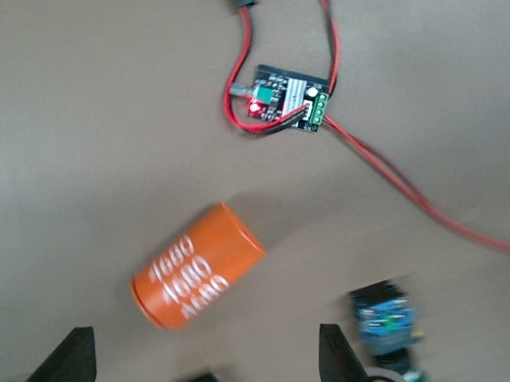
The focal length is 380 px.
(1) What lateral offset separates the green button seen at <386, 316> from the gripper's fingertips, in inches? No need to be exact. Use signs: + is right.
Solution: 5
(2) Approach-axis distance from fingertips to the green button seen at <386, 316>, please. Answer in inches. No need to be exact.
Solution: 4
